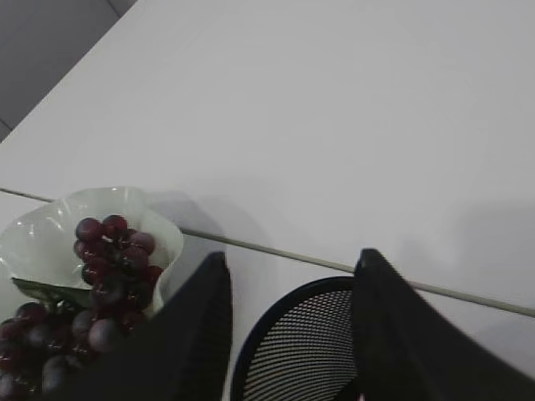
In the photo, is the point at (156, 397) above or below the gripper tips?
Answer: below
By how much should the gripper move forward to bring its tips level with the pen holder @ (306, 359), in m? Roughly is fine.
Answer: about 0.07 metres
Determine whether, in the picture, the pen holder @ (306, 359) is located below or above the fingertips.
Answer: below
